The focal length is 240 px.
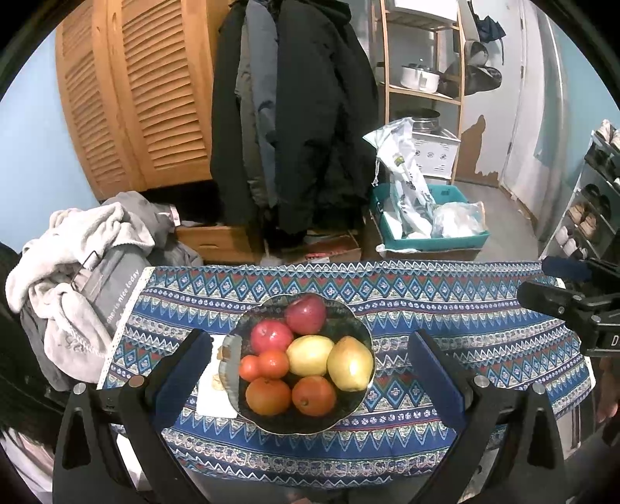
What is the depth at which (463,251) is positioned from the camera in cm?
60.5

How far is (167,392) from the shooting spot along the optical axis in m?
0.065

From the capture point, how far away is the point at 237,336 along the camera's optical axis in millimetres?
406

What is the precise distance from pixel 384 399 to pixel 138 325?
49.2cm

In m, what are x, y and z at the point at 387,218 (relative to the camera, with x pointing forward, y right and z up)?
(0.679, 0.236, 0.128)

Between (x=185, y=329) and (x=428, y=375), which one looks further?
(x=185, y=329)

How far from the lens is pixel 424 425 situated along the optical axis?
0.257 meters

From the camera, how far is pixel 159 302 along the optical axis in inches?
17.28

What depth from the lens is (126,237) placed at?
0.442 m

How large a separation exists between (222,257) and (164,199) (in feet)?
1.223

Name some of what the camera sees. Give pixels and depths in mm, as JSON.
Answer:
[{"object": "wooden shelf", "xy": [422, 94], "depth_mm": 585}, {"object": "dark bowl", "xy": [298, 424], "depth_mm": 270}, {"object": "blue patterned tablecloth", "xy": [465, 333], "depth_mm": 376}]

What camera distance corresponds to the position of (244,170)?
597mm

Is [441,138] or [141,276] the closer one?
[141,276]

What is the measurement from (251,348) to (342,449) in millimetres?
230

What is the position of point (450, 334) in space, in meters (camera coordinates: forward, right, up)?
(0.377, 0.268, -0.137)

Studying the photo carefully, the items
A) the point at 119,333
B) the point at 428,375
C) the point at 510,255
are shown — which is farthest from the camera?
the point at 510,255

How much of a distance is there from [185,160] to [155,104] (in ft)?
0.758

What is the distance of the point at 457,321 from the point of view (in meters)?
0.395
